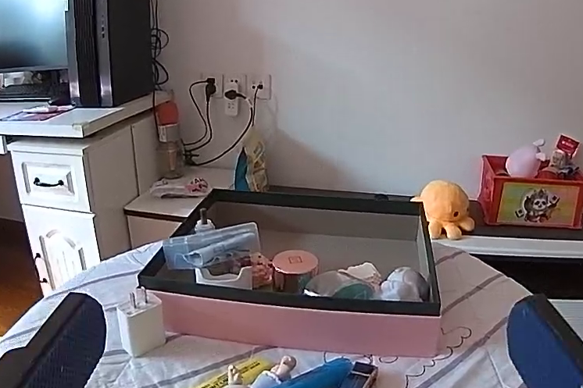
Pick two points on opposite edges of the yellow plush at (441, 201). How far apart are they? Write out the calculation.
Actual size ≈ 17.8 cm
Edges: (432, 182), (459, 237)
Size in the image = √((459 - 432)² + (237 - 182)²) = 61 px
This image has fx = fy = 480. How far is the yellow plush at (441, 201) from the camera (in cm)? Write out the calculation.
Depth = focal length × actual size / size in the image = 480 × 17.8 / 61 = 140.1 cm
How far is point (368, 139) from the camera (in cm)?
160.5
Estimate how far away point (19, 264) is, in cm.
181.9
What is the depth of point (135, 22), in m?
1.462
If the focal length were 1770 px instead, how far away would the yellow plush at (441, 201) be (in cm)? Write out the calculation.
Depth = focal length × actual size / size in the image = 1770 × 17.8 / 61 = 516.5 cm
